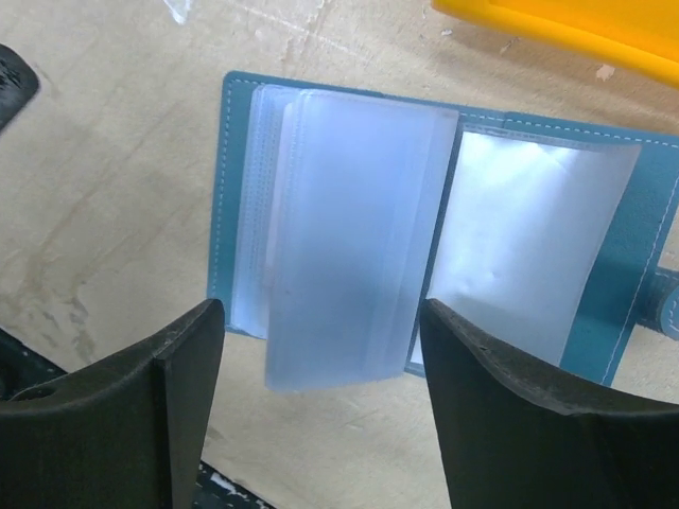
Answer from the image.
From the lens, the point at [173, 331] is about 11 cm away.
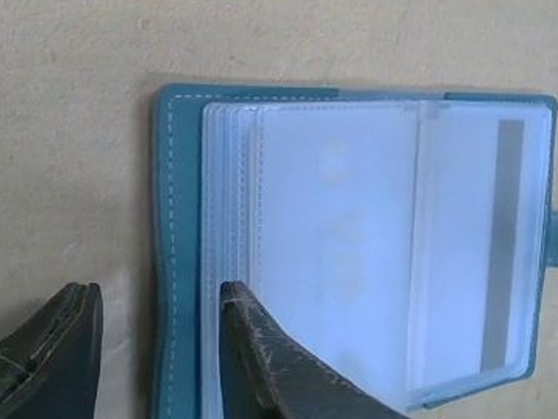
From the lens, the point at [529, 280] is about 25 cm away.
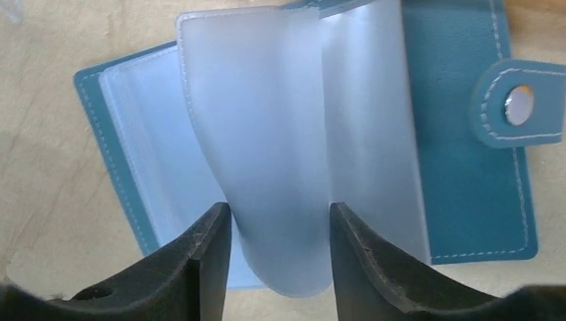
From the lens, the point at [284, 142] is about 15 cm away.
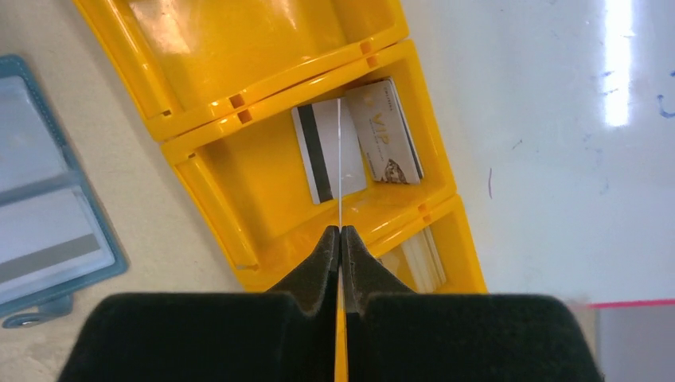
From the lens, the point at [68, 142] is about 23 cm away.
